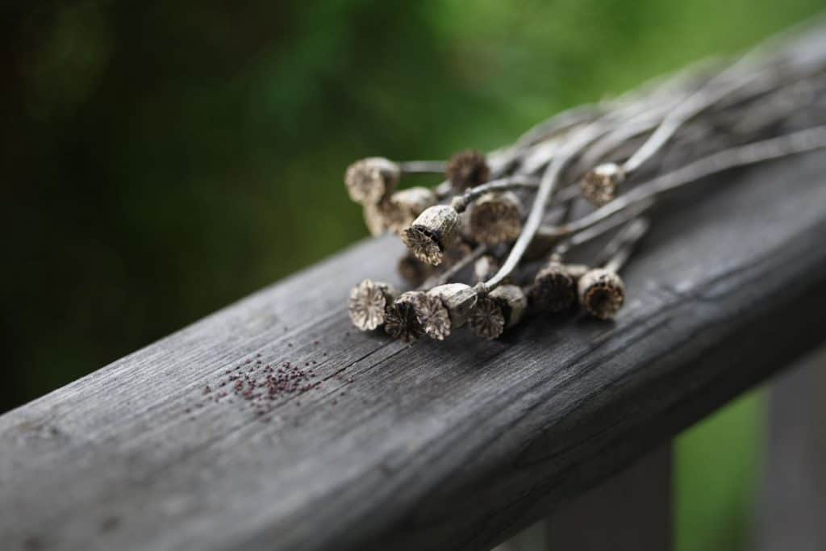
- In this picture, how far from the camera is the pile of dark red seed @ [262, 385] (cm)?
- 26.1 cm.
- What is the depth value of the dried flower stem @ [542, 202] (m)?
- 0.305 m.
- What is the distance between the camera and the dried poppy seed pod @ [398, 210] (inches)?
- 11.9 in.
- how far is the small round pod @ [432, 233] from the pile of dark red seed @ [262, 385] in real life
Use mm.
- 50 mm.
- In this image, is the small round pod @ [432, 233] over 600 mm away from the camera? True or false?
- False.
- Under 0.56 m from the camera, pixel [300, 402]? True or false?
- True.
